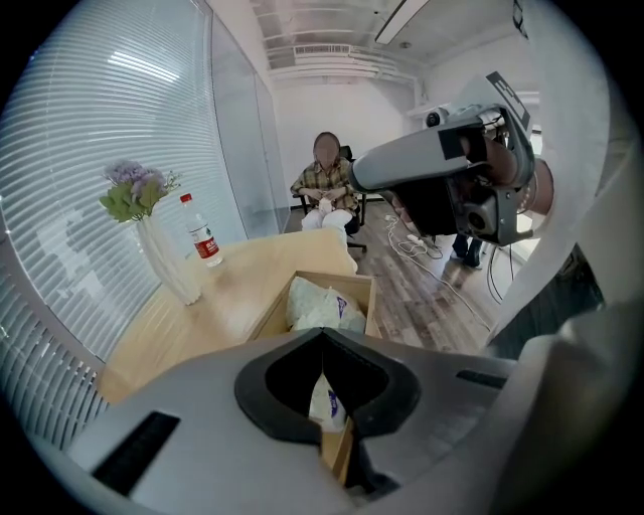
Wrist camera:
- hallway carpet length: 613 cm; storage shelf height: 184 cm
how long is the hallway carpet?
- 613 cm
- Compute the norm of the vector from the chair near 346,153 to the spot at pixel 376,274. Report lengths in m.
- I'd say 1.18m.
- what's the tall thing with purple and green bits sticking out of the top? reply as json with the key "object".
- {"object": "vase of flowers"}
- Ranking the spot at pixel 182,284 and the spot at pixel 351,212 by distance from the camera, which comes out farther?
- The more distant is the spot at pixel 351,212.
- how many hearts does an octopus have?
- three hearts
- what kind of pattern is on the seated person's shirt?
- the shirt has a plaid pattern.
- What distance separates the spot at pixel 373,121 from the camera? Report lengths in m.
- Approximately 2.46m.
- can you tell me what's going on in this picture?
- a gripper is held over an open box with plastic-wrapped items beside a wooden table, while a person sits in a chair at the back of an office-like room and another gripper device is held up on the right.
